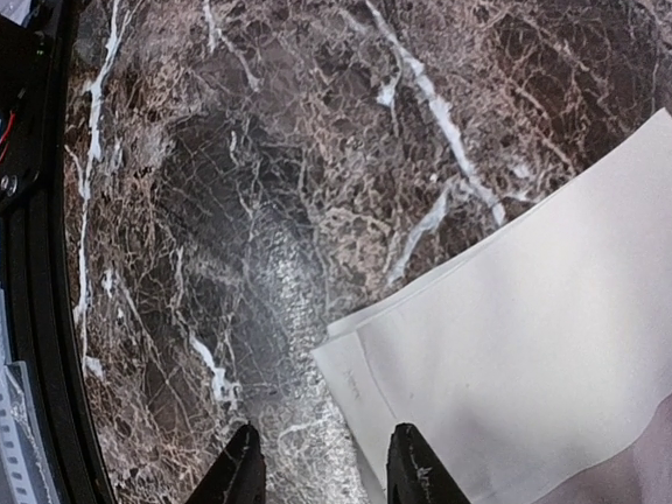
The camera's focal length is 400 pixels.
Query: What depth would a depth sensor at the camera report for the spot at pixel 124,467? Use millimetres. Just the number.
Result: 148
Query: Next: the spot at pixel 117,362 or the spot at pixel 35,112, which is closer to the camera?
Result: spot at pixel 117,362
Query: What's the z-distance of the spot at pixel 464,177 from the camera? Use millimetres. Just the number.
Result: 119
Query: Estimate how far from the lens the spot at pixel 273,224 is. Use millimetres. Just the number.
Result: 138
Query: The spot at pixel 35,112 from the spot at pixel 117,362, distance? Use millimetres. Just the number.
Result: 172
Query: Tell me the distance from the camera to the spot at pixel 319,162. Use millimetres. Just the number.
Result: 135
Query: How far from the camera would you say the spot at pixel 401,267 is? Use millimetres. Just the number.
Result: 122
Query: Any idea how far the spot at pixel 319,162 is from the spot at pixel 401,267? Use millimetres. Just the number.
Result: 46
